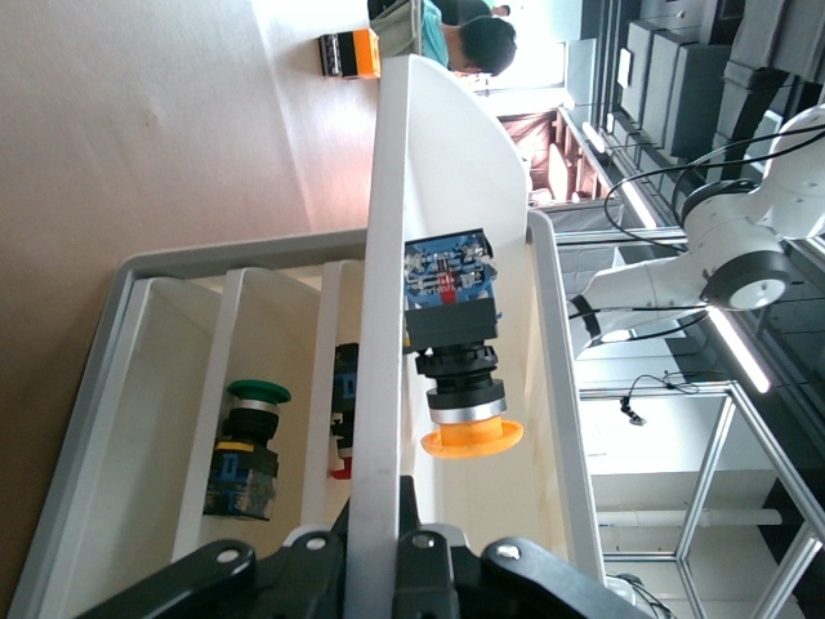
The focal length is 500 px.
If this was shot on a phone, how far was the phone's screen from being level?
Approximately 82 degrees

